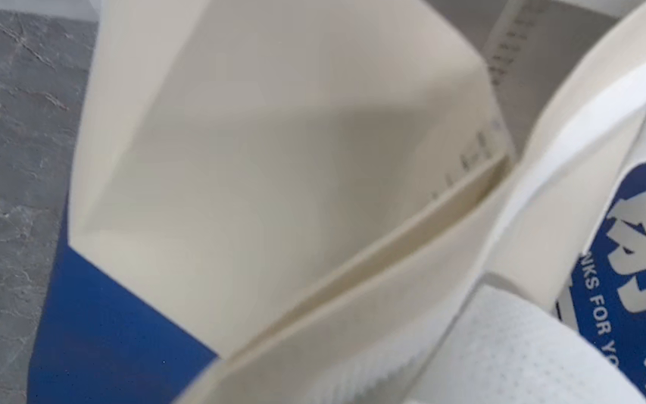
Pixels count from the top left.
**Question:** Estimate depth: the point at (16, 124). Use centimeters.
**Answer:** 34.3 cm

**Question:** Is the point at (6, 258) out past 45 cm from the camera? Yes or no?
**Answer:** no

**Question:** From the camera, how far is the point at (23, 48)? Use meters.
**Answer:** 0.373 m

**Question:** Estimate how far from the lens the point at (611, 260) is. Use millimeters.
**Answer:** 277 mm

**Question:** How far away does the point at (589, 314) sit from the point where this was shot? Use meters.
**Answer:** 0.276 m

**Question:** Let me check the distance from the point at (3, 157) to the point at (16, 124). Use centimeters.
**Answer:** 2.5 cm

